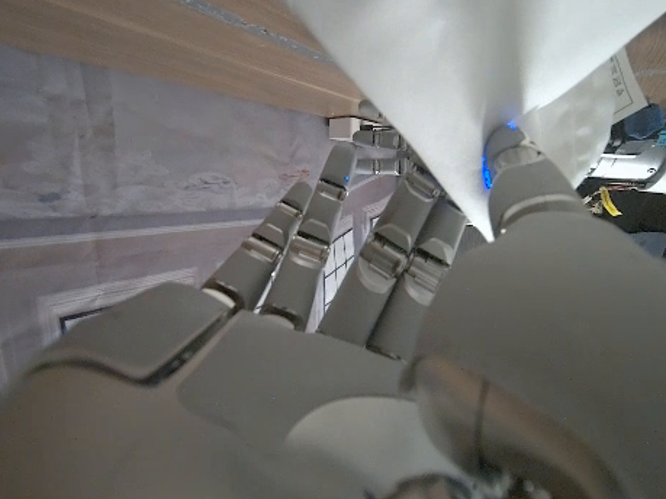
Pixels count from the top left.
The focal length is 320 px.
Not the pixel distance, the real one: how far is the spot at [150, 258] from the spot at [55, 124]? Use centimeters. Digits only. 18.8
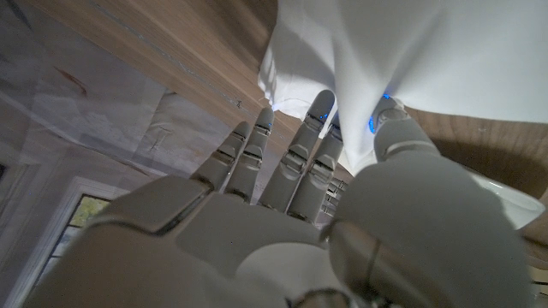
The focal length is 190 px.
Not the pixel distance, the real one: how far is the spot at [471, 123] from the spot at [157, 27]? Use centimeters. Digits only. 28.8
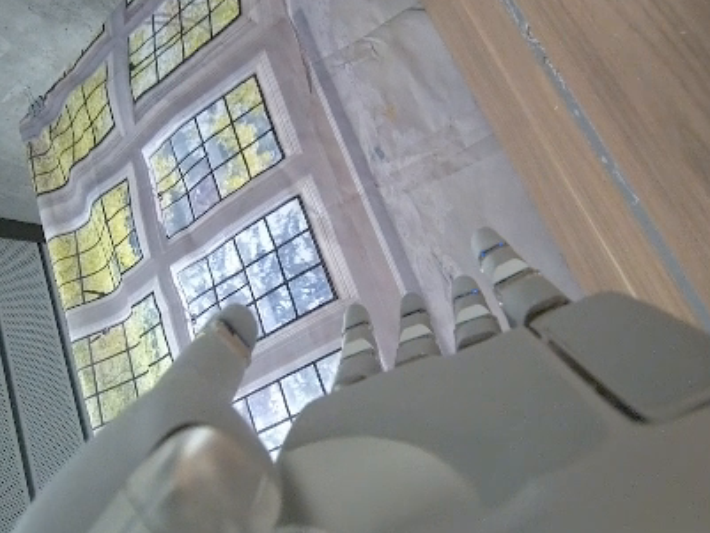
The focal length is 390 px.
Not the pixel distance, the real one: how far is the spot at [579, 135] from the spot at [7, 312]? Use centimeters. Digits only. 165.2
